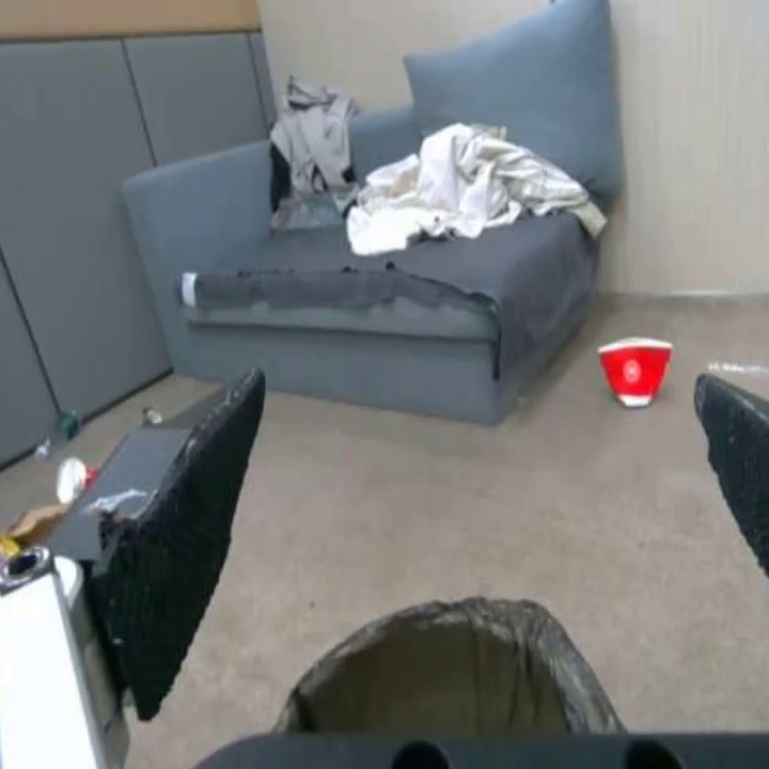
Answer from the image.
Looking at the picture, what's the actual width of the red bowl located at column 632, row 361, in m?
0.123 meters
